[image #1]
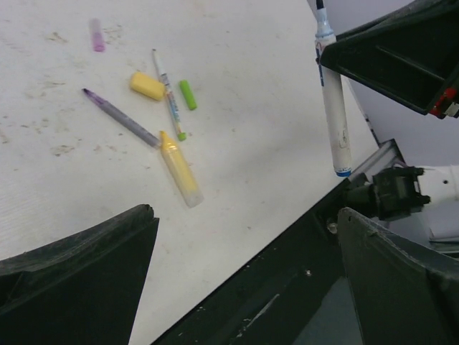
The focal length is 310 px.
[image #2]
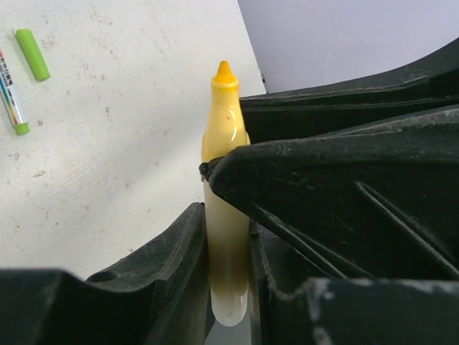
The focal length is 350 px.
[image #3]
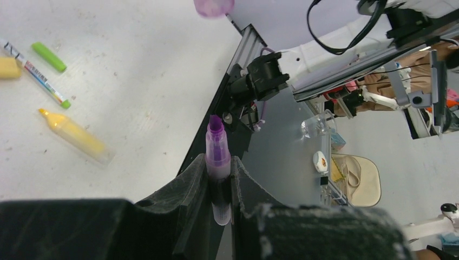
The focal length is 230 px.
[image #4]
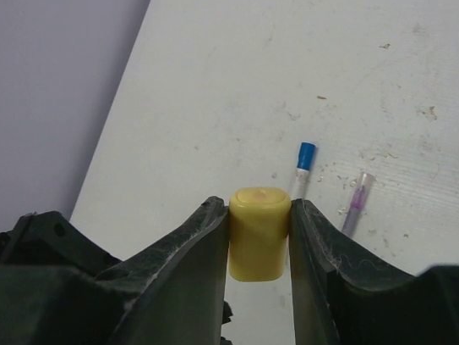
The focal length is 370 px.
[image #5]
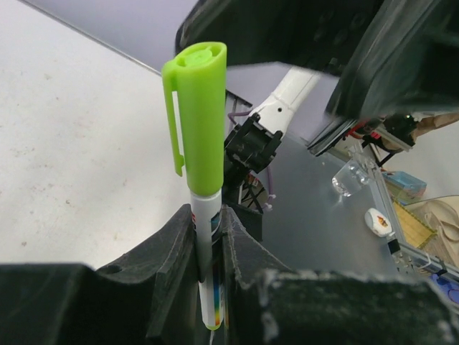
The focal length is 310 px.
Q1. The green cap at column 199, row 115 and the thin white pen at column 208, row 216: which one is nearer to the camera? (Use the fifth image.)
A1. The green cap

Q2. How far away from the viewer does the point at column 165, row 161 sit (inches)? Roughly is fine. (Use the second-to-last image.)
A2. 22 in

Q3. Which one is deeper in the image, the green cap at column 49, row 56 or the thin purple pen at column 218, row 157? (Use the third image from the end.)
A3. The green cap

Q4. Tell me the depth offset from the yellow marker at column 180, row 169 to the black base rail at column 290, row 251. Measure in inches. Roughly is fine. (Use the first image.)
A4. 3 in

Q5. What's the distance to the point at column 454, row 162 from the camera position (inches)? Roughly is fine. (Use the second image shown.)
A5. 3 in

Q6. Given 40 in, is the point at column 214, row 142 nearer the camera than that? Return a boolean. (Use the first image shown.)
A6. True

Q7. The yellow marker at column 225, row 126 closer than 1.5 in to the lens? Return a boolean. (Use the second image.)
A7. False

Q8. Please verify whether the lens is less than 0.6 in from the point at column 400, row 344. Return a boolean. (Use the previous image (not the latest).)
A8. False

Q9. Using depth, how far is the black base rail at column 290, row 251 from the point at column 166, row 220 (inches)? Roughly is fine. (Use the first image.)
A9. 8 in

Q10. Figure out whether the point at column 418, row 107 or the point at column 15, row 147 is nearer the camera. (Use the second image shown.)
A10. The point at column 418, row 107

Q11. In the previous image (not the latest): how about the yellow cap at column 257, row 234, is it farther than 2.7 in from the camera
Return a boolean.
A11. True

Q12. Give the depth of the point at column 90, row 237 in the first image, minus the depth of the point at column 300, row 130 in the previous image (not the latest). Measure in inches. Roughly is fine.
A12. -13 in

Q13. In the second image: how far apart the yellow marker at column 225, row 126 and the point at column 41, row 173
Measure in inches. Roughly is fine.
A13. 10 in

